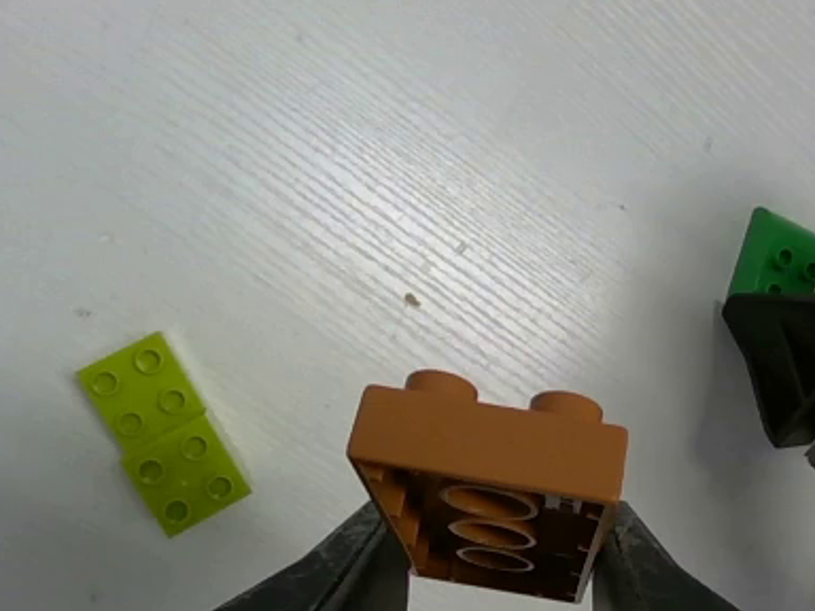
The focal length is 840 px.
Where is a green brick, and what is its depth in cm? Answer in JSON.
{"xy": [187, 478], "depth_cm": 28.2}
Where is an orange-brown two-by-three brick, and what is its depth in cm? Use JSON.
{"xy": [544, 459], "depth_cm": 9.4}
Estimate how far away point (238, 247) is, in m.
0.31
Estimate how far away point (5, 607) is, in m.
0.30
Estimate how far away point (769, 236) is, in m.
0.37
